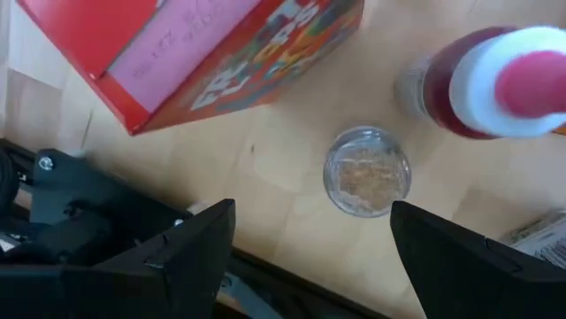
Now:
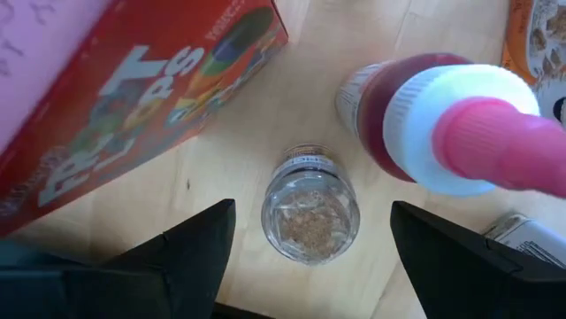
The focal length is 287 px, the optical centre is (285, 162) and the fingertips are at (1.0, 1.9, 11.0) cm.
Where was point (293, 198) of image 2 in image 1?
[355, 153]
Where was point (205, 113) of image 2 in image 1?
[284, 80]
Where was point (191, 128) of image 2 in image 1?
[271, 90]
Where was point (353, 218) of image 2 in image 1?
[405, 181]
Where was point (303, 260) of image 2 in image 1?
[357, 210]
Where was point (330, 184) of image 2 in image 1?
[388, 147]
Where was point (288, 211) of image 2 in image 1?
[349, 164]
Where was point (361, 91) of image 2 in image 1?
[429, 61]
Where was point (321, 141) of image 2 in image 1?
[378, 119]
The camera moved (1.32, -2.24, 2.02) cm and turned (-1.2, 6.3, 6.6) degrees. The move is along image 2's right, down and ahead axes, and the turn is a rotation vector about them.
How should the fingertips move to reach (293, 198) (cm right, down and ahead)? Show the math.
Match in image 1: (355, 153)
Lens distortion: small
With the camera's turn undone = (355, 153) rotated by (1.2, -6.3, -6.6) degrees = (321, 141)
Parallax in y = 141 − 198 = -57 px
Pixels from centre = 141 − 162 = -21 px
Depth = (focal length × move down − pixels from centre × move ahead) ÷ parallax = (287 × (-2.24) − (-21) × 2.02) ÷ (-57) = (-642.88 − (-42.42)) ÷ (-57) = -600.46 ÷ (-57) = 10.5 cm
Right of the camera = (x − centre x) × depth ÷ focal length = (293 − 285) × 10.5 ÷ 287 = 0.3 cm
Down from the camera = (y − centre y) × depth ÷ focal length = (198 − 162) × 10.5 ÷ 287 = 1.3 cm
From the fingertips = (right, down, depth) − fingertips = (0.3, 1.3, 10.5) − (1.0, 1.9, 11.0) = (-0.7, -0.6, -0.5) cm
Between the fingers? yes
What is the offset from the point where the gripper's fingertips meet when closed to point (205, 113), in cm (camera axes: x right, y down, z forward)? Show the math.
Match in image 1: (284, 80)
Lens distortion: small
With the camera's turn undone = (284, 80) rotated by (1.2, -6.3, -6.6) degrees = (242, 75)
Parallax in y = 75 − 113 = -38 px
Pixels from centre = 75 − 162 = -87 px
Depth = (focal length × move down − pixels from centre × move ahead) ÷ parallax = (287 × (-2.24) − (-87) × 2.02) ÷ (-38) = (-642.88 − (-175.74)) ÷ (-38) = -467.14 ÷ (-38) = 12.3 cm
Right of the camera = (x − centre x) × depth ÷ focal length = (205 − 285) × 12.3 ÷ 287 = -3.4 cm
Down from the camera = (y − centre y) × depth ÷ focal length = (113 − 162) × 12.3 ÷ 287 = -2.1 cm
From the fingertips = (right, down, depth) − fingertips = (-3.4, -2.1, 12.3) − (1.0, 1.9, 11.0) = (-4.4, -4.0, 1.3) cm
Between the fingers? no
